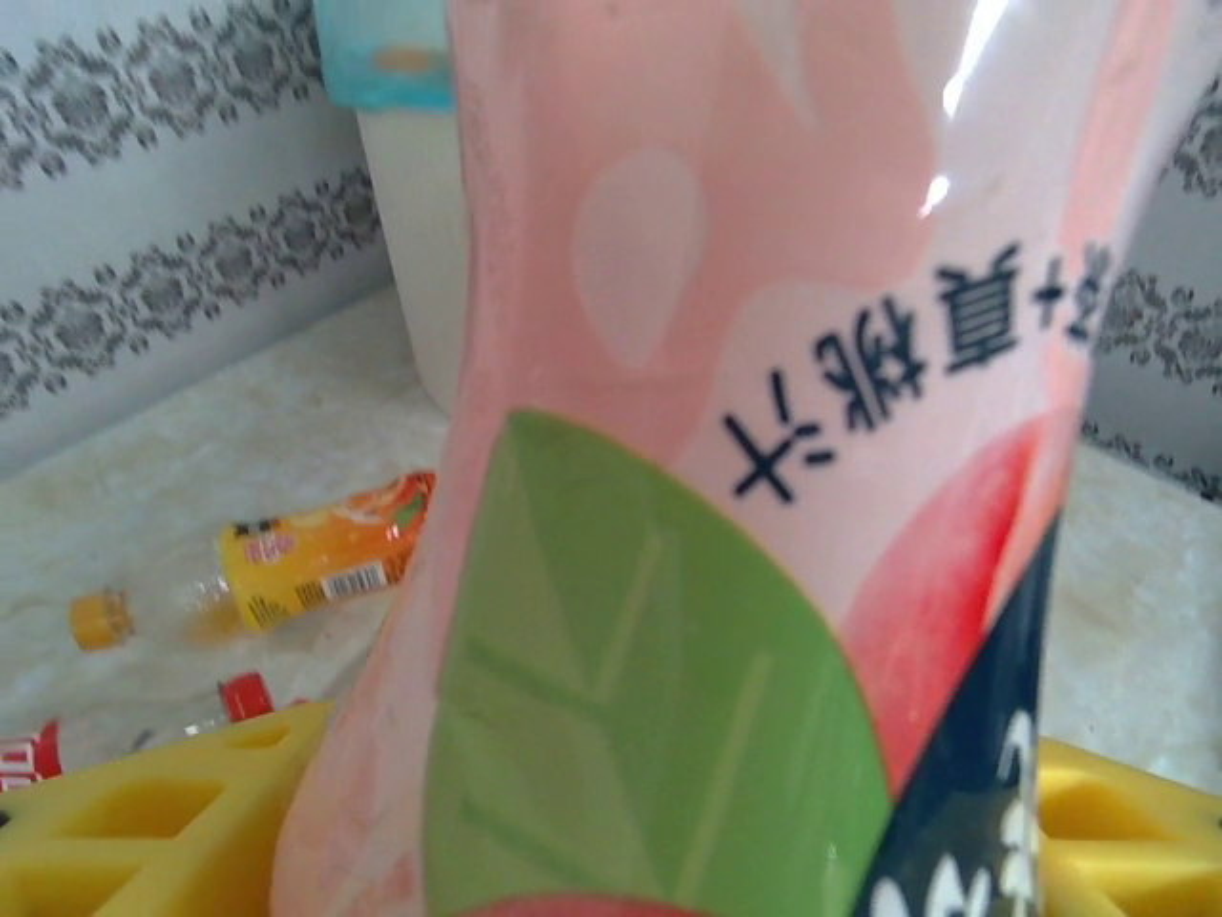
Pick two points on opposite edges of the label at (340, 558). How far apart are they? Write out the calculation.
Physical span ≈ 5.3 cm
Endpoints: (325, 506), (351, 596)
Span in pixels = √((351 - 325)² + (596 - 506)²) = 94 px
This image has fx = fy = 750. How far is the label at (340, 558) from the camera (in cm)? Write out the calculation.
Distance = focal length × physical span / span in pixels = 750 × 5.3 / 94 = 42.3 cm
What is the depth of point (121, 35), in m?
0.450
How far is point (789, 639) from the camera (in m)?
0.052
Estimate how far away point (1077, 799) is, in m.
0.070
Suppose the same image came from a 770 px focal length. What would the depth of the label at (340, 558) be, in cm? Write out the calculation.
Distance = focal length × physical span / span in pixels = 770 × 5.3 / 94 = 43.4 cm
